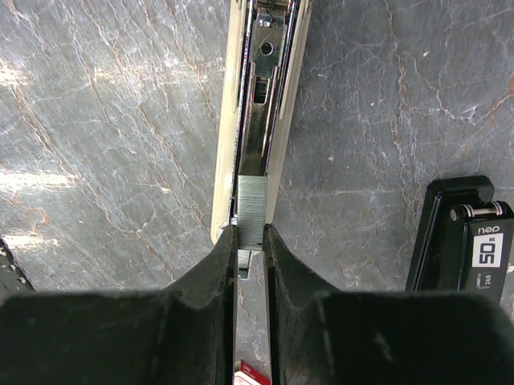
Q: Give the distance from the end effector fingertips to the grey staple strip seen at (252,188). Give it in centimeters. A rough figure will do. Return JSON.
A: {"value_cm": 3}
